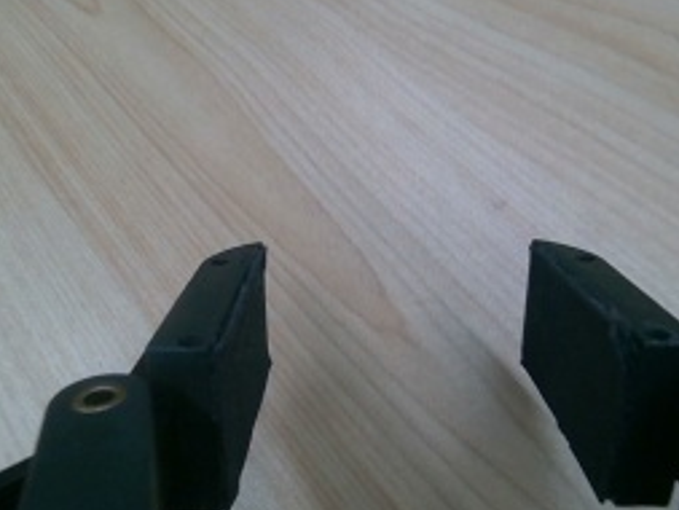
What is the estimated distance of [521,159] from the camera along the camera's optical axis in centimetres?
13.9

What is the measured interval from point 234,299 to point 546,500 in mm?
67

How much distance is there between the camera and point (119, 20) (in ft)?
0.587

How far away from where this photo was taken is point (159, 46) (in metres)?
0.171

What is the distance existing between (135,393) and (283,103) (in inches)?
4.19

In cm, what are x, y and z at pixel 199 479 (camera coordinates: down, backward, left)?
(2.8, -7.2, 1.7)

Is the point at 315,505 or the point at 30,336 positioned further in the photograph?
the point at 30,336

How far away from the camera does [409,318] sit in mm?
122

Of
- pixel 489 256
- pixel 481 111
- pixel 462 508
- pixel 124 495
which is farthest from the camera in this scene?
pixel 481 111

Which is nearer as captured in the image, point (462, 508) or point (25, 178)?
point (462, 508)

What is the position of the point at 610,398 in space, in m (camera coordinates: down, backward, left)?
(0.018, -0.072, -0.034)

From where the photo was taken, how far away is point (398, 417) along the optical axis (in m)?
0.112

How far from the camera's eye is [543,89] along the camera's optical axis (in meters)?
0.149

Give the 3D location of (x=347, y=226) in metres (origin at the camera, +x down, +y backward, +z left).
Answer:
(-0.007, -0.135, -0.002)

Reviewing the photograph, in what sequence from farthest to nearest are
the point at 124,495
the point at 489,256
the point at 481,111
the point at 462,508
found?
the point at 481,111, the point at 489,256, the point at 462,508, the point at 124,495

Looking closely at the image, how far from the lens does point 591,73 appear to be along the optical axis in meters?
0.150

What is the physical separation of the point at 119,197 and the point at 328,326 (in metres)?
0.064

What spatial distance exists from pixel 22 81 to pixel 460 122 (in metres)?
0.126

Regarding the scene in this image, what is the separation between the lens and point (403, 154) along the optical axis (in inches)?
5.64

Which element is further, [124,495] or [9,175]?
[9,175]

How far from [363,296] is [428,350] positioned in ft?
0.059

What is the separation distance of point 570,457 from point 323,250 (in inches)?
2.56

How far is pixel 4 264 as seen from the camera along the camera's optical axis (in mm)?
139
